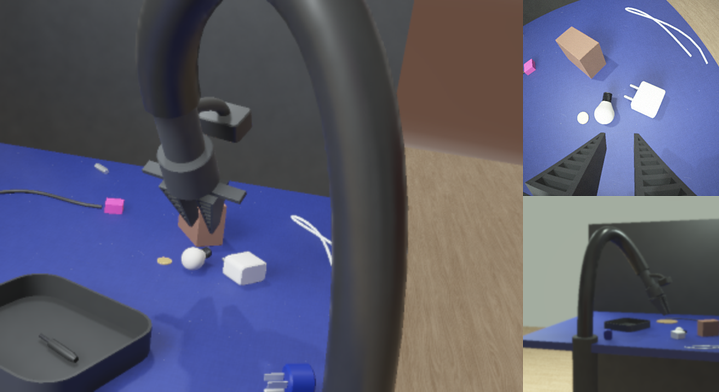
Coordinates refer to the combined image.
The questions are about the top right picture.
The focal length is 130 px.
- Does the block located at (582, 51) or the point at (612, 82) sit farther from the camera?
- The point at (612, 82).
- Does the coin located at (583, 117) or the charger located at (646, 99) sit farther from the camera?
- The coin.
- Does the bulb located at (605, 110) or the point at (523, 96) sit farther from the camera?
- The point at (523, 96).
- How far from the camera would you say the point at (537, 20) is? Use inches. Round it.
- Roughly 12 inches.
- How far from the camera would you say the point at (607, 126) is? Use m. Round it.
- Roughly 0.19 meters.
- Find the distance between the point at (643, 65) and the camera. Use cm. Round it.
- Roughly 22 centimeters.
